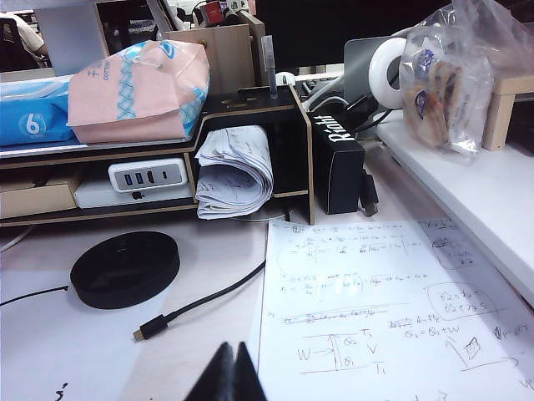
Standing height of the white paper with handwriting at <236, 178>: 4 inches
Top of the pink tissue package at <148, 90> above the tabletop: 7 inches
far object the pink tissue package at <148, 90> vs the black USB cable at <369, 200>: The black USB cable
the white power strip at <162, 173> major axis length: 3 inches
